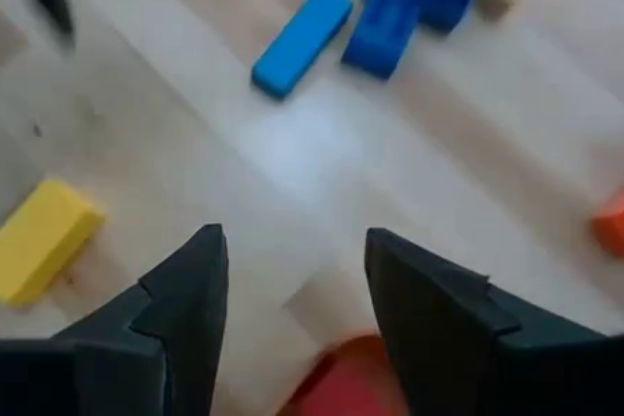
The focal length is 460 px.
Please give the three-axis offset from the jaws to the long blue block.
a. 2 cm to the right, 3 cm down and 18 cm forward b. 2 cm to the right, 3 cm up and 18 cm forward
b

